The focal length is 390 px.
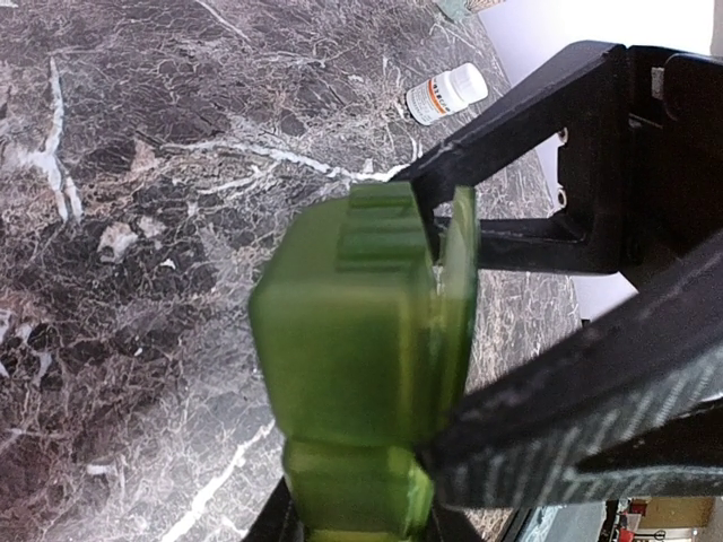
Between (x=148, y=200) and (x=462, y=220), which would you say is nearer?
(x=462, y=220)

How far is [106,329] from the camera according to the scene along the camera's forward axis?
0.381 ft

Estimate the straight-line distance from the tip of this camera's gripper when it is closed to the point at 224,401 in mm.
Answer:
74

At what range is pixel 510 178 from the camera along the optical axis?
16.76 inches

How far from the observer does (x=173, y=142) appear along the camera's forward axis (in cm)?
14.5

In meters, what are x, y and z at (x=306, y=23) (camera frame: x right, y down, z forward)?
(-0.030, -0.164, 0.218)

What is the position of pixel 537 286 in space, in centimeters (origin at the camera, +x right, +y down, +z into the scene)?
(22.1, 1.6, 42.8)

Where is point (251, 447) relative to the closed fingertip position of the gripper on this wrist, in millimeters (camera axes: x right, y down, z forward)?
(-44, 19, 55)

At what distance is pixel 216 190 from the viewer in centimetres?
15.8

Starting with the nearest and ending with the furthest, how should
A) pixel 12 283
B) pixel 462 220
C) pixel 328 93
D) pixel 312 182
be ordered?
1. pixel 462 220
2. pixel 12 283
3. pixel 312 182
4. pixel 328 93

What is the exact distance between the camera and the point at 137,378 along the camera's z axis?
0.395 ft

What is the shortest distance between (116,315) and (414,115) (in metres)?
0.25

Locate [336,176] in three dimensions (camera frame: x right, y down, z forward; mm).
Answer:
(-9, -54, 212)

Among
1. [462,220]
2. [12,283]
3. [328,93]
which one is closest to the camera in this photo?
[462,220]

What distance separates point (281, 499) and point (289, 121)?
0.586ft

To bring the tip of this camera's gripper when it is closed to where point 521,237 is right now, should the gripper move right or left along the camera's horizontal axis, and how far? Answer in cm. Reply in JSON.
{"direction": "right", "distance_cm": 4.1}

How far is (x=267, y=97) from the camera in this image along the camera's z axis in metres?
0.19

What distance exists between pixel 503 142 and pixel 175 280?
122mm

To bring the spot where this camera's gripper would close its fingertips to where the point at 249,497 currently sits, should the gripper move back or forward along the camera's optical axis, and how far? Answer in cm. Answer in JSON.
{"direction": "forward", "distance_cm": 4.8}

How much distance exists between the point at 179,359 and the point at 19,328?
0.200 feet

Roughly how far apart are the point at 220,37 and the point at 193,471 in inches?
7.99

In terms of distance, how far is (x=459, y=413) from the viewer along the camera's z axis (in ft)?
0.12

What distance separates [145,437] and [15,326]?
2.37 inches

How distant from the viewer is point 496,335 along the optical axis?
323mm

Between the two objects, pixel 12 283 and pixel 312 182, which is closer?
pixel 12 283

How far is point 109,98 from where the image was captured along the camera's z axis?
125 millimetres

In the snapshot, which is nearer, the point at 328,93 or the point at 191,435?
the point at 191,435
